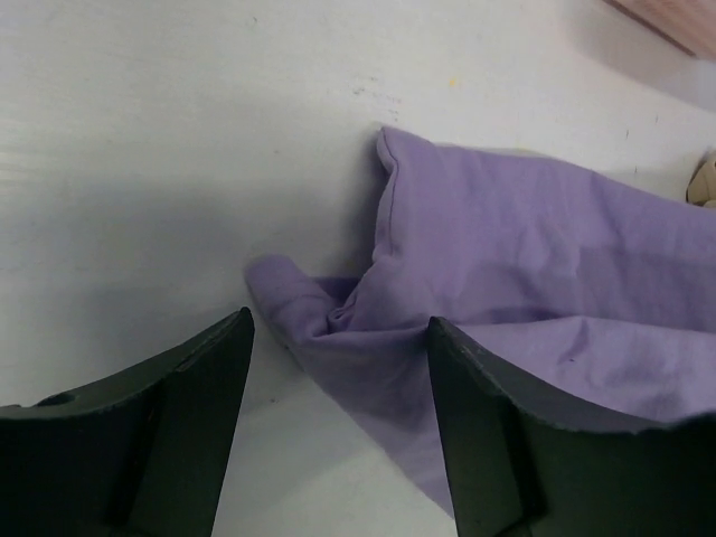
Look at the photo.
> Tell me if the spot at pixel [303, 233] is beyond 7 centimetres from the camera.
yes
